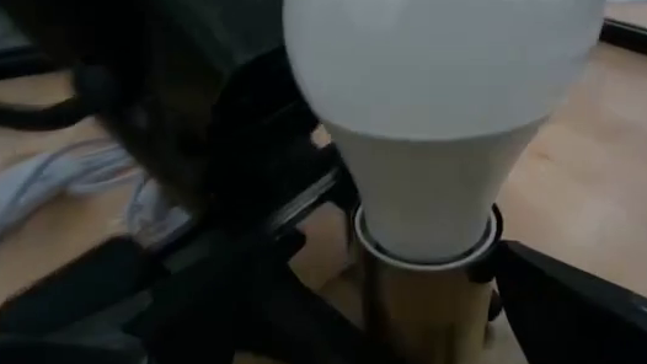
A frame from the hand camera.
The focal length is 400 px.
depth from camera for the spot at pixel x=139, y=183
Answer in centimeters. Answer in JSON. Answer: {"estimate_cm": 28.3}
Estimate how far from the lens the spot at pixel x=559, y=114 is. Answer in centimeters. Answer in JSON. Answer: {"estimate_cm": 31.8}
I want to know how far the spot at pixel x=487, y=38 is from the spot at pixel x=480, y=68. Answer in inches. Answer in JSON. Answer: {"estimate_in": 0.2}
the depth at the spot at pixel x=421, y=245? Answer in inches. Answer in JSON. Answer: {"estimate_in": 3.9}
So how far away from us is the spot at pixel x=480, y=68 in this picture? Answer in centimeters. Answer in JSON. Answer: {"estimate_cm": 6.3}
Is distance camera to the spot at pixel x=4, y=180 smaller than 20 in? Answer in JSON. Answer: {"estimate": true}
